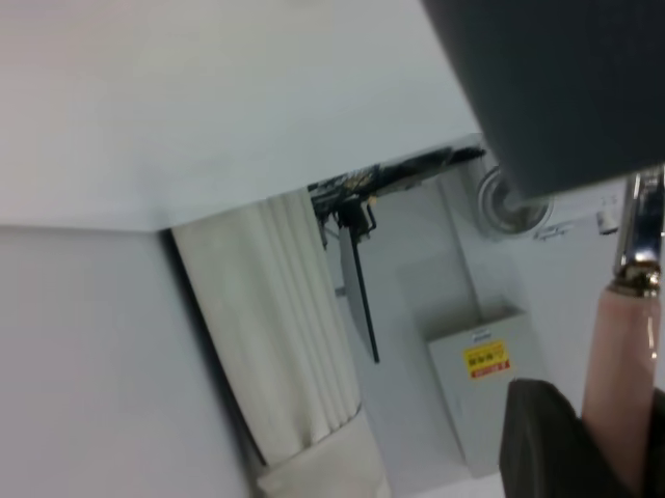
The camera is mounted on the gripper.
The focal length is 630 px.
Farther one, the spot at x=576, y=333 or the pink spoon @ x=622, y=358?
The spot at x=576, y=333.

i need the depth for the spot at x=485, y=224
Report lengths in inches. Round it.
124 inches.

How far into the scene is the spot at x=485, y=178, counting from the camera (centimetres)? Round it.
269 centimetres.

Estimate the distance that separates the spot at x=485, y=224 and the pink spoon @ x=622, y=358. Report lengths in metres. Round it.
3.13 metres.

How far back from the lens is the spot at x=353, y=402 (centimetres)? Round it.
87 centimetres.

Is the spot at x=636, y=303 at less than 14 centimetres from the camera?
Yes.

